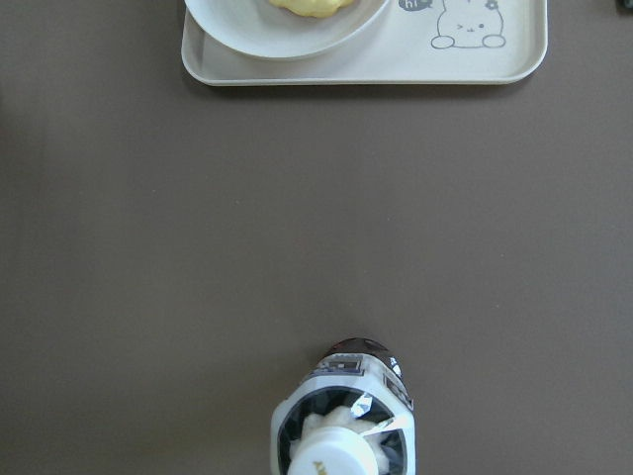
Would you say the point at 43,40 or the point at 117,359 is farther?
the point at 43,40

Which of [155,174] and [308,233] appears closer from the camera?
[308,233]

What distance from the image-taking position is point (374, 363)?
0.757 feet

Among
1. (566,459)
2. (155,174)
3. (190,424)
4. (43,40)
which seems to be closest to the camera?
(566,459)

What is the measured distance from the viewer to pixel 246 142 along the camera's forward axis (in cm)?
39.9

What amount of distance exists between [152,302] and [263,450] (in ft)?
0.498

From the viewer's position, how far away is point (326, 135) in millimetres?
389

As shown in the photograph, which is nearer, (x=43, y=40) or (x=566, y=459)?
(x=566, y=459)

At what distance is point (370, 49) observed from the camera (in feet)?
1.288

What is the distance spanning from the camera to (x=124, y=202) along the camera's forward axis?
40.8 centimetres

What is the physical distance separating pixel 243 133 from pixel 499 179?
218 mm

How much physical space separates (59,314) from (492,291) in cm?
36.4

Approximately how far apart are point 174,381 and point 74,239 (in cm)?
15.7

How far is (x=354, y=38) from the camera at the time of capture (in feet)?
1.301

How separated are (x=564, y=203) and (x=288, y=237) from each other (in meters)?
0.218

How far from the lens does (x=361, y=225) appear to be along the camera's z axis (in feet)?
1.225

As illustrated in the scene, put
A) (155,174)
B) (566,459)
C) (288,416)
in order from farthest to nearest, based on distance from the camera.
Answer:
(155,174)
(566,459)
(288,416)

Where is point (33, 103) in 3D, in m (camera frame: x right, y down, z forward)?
(-0.273, -0.127, 0.438)

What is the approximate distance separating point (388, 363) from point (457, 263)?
9.5 cm

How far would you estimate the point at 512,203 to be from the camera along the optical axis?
0.359m

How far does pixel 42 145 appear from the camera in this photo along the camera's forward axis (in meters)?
0.429

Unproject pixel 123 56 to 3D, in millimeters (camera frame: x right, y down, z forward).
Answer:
(-184, -169, 431)

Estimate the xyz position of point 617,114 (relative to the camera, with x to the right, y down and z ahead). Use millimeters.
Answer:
(235, -95, 357)
